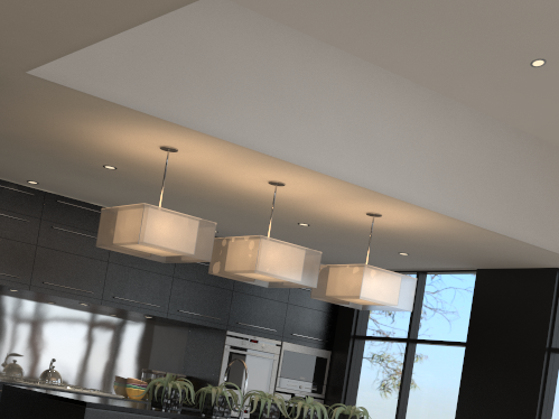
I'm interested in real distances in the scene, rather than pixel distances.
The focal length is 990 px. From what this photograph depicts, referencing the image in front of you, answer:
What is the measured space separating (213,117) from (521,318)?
407 cm

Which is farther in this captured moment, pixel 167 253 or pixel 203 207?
pixel 203 207

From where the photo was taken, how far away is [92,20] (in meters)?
4.40

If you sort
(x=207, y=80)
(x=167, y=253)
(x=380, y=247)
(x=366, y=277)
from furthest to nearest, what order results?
(x=380, y=247)
(x=366, y=277)
(x=167, y=253)
(x=207, y=80)

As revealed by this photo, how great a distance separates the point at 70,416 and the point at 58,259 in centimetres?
337

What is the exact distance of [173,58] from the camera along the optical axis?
19.3 ft

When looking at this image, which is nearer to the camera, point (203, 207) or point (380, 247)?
point (203, 207)

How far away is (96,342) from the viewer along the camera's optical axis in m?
9.62

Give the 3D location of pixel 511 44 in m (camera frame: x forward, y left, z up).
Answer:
(6.73, -1.49, 1.05)

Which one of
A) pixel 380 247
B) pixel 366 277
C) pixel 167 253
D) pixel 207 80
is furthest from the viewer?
pixel 380 247

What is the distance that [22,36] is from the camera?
473cm

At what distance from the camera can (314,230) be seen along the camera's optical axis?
28.3 feet

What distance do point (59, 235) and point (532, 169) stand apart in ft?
13.1

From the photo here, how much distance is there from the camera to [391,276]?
729cm

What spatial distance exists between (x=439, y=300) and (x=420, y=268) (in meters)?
0.37

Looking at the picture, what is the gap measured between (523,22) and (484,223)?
160 centimetres

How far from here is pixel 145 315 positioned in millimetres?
9414

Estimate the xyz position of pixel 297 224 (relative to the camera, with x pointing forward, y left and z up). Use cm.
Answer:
(849, -15, -13)

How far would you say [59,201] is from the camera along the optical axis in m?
8.70

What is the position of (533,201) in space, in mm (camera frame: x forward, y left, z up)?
(7884, -1965, 50)

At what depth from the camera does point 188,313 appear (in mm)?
9470

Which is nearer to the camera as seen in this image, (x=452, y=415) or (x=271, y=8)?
(x=271, y=8)

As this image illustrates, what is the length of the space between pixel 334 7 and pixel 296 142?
2.74ft
